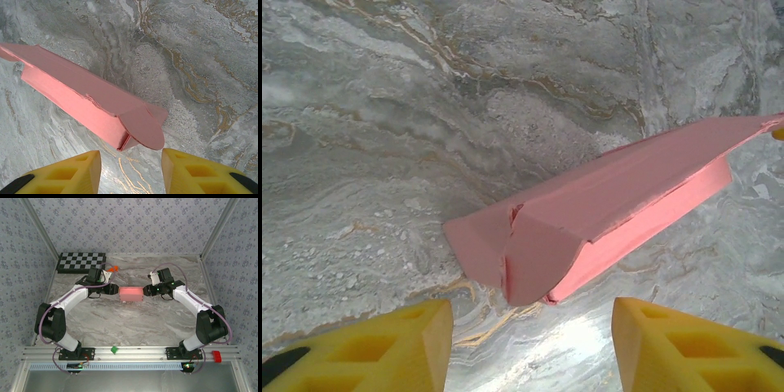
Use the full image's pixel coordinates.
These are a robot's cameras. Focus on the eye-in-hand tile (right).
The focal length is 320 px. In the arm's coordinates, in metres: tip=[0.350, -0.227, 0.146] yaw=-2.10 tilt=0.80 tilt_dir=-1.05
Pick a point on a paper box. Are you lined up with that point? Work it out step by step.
Paper box: at (613, 204)
Spot straight below the gripper: (505, 309)
Gap right in the picture ≈ 0.031 m
Gap up in the picture ≈ 0.037 m
Picture right, in the arm's axes = (cos(yaw), sin(yaw)) = (cos(-2.10), sin(-2.10)) = (-0.505, -0.863)
Picture up, in the arm's axes = (-sin(yaw), cos(yaw)) = (0.863, -0.505)
Move = gap right × picture right + gap up × picture up = 0.031 × (-0.505, -0.863) + 0.037 × (0.863, -0.505) = (0.016, -0.045) m
Target = tip + move = (0.350, -0.227) + (0.016, -0.045) = (0.366, -0.272) m
Distance to move = √(0.016² + (-0.045)²) = 0.048 m
Lined up (within 0.02 m)? 0.048 ≥ 0.02, so no
